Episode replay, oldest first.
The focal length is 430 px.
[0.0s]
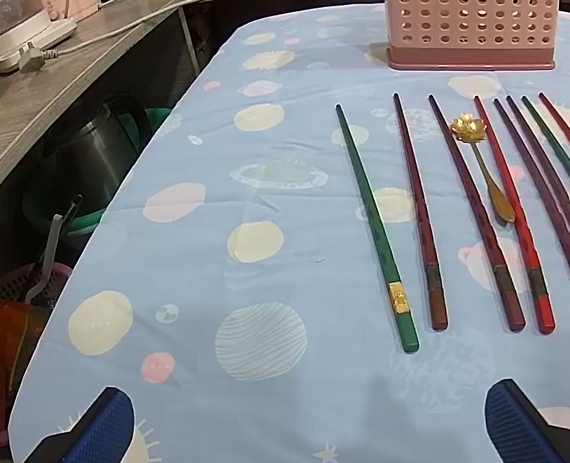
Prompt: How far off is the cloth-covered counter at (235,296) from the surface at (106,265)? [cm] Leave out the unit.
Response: 10.5

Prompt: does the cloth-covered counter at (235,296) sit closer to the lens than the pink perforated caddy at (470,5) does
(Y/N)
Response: Y

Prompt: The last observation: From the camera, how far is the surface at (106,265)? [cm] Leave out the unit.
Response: 27.9

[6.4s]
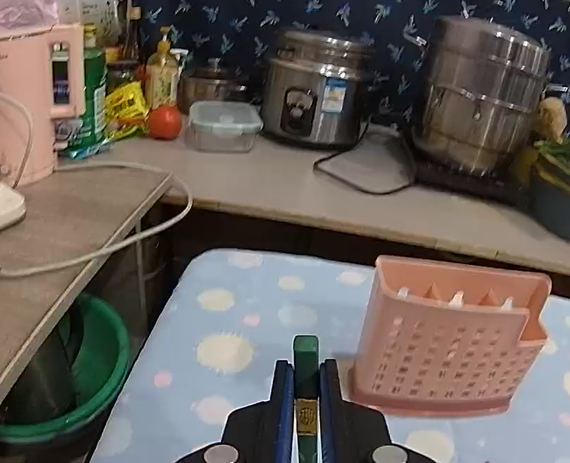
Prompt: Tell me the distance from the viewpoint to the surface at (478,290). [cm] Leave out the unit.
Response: 39.6

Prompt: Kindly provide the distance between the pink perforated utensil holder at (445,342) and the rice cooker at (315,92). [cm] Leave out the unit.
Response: 66.3

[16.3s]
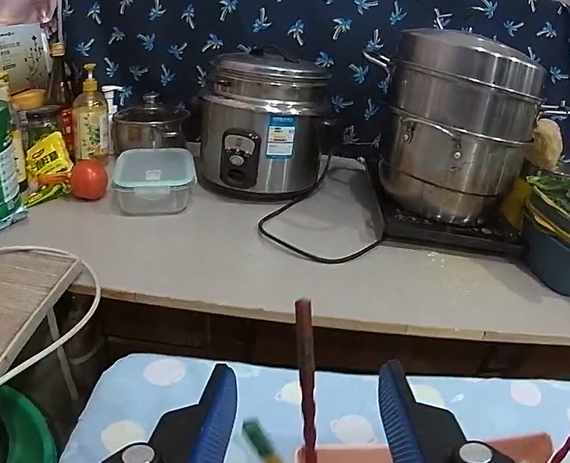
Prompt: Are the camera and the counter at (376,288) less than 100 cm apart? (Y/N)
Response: Y

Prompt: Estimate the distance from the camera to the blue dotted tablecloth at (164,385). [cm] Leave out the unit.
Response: 45.4

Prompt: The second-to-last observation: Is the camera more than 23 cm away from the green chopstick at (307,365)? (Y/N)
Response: N

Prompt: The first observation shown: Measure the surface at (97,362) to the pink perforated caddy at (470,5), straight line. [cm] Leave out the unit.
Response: 42.6

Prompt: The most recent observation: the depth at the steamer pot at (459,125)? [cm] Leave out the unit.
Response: 63.3

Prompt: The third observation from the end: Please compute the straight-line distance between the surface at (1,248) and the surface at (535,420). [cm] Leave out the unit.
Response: 78.6

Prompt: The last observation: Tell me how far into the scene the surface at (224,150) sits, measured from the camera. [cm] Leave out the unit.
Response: 76.1

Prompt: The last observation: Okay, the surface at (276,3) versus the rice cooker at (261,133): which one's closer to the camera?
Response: rice cooker at (261,133)

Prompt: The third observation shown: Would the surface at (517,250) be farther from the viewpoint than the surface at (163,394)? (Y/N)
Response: Y

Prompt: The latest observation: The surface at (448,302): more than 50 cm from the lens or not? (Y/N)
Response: Y

